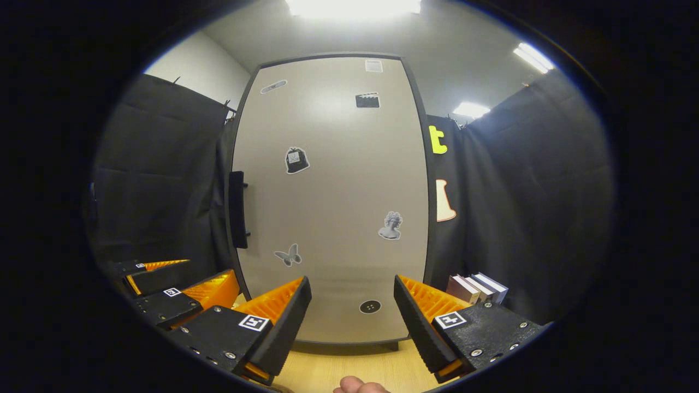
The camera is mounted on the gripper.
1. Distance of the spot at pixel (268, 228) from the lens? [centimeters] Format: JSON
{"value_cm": 27.2}
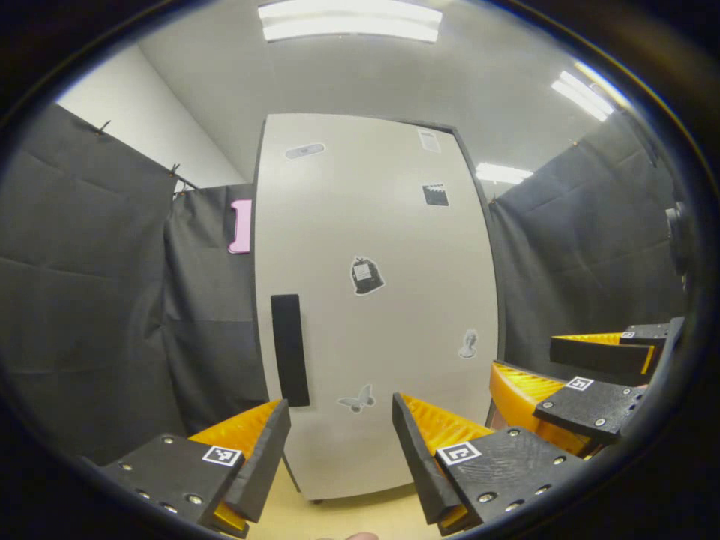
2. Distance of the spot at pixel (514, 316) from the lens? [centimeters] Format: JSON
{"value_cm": 109.7}
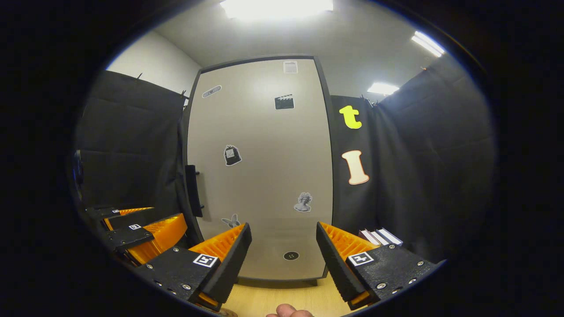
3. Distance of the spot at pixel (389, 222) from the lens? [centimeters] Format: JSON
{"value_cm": 68.0}
